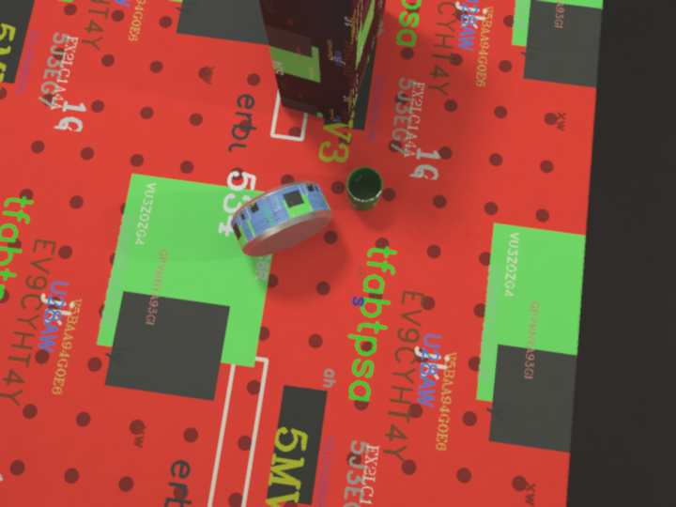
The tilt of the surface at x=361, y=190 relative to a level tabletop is 0°.
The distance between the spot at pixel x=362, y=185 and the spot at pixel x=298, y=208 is 10.4 centimeters.
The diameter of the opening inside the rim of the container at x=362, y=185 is 3.0 centimeters.
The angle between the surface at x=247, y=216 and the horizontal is 37°.
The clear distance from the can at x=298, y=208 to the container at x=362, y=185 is 2.2 centimeters.
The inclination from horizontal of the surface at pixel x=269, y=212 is 10°.
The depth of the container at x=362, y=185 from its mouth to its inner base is 3.3 centimeters.
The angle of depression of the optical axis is 80°.
